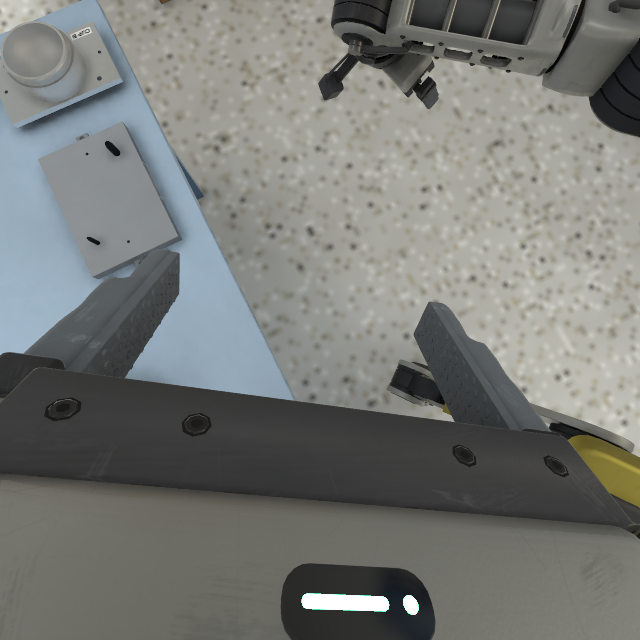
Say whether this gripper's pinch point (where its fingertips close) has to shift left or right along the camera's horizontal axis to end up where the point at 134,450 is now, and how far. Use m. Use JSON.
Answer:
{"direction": "left", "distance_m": 0.022}

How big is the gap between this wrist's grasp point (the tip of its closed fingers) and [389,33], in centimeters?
34.2

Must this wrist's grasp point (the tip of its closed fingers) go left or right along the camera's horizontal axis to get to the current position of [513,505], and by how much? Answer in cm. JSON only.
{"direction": "right", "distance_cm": 4.0}

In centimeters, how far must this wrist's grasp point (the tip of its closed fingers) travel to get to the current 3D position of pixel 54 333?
9.3

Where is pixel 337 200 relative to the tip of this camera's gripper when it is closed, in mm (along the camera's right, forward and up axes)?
(79, 1246, 489)

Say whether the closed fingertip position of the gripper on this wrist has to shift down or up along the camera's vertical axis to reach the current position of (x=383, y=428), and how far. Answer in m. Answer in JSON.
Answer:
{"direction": "down", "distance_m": 0.032}

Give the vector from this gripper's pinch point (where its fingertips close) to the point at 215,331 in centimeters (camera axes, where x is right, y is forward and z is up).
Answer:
(-18.7, 46.6, -3.2)

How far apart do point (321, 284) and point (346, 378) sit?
0.391m

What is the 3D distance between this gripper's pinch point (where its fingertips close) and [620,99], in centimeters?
38.1

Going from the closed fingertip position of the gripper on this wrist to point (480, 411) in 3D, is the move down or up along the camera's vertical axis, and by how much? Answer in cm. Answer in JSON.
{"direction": "down", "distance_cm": 4.0}

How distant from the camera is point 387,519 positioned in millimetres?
50

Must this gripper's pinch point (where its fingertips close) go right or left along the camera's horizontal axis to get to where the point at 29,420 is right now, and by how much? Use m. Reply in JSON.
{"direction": "left", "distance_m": 0.038}

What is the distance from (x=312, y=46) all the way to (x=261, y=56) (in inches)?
8.95

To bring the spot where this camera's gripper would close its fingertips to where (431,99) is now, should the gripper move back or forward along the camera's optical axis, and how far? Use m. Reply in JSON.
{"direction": "forward", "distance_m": 0.340}

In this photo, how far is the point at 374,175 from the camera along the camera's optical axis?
4.634 feet

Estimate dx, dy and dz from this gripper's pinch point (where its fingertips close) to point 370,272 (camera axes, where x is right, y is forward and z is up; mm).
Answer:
(213, 1219, 184)

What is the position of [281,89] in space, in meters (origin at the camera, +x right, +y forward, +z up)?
(-0.166, 1.440, 0.992)

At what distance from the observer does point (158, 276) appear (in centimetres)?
11.8

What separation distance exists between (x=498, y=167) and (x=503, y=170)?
0.97 inches

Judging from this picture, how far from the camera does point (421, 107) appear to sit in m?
1.447
